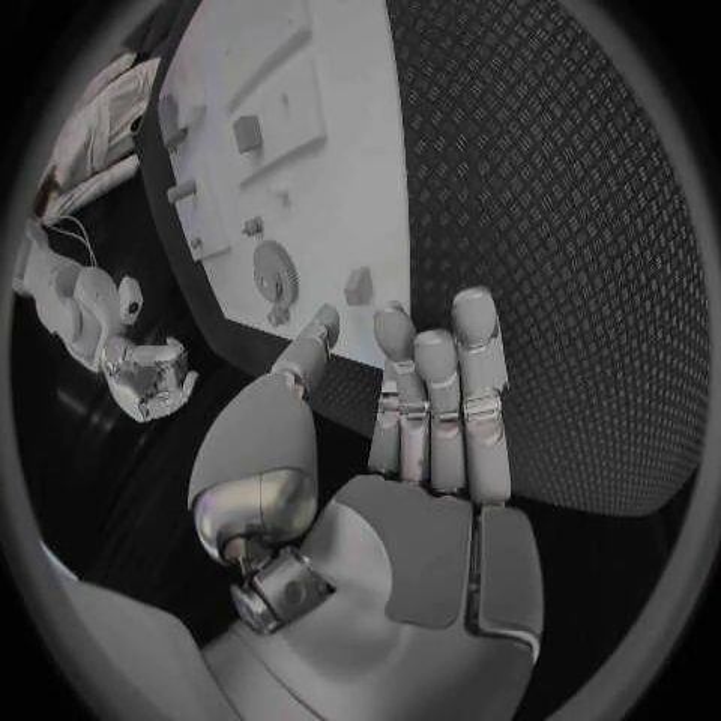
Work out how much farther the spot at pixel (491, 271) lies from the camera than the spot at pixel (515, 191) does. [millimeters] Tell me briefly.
31 millimeters farther.
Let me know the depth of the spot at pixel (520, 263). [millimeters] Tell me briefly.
95 millimeters.
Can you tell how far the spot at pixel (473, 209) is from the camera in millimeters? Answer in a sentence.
That's 95 millimeters.
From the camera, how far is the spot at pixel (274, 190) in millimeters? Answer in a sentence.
Its depth is about 134 millimeters.
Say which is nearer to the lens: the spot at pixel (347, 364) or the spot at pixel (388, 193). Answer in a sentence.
The spot at pixel (388, 193) is closer.
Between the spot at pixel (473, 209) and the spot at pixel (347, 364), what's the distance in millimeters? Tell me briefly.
Best guess: 174 millimeters.
